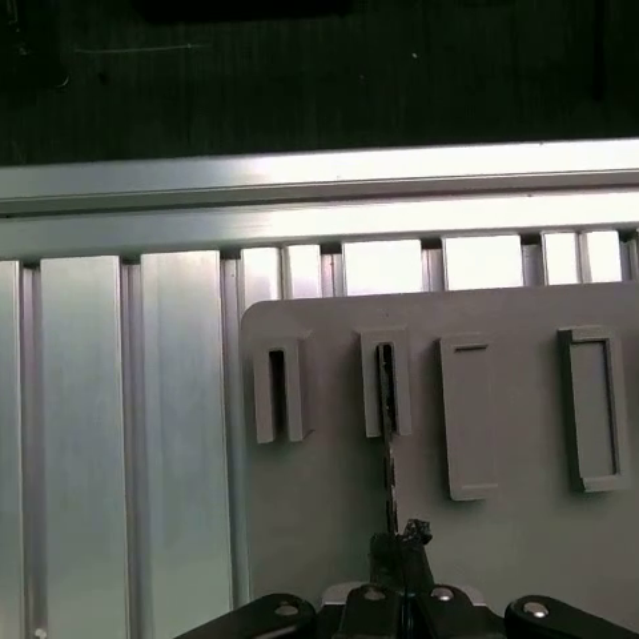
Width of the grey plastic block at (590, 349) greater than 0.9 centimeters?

yes

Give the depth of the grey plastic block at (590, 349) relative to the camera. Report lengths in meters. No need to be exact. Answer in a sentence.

Relative to the camera, the grey plastic block at (590, 349) sits at a depth of 0.19 meters.

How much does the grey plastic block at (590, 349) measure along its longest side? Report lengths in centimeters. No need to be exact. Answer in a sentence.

The longest side of the grey plastic block at (590, 349) is approximately 6 centimeters.

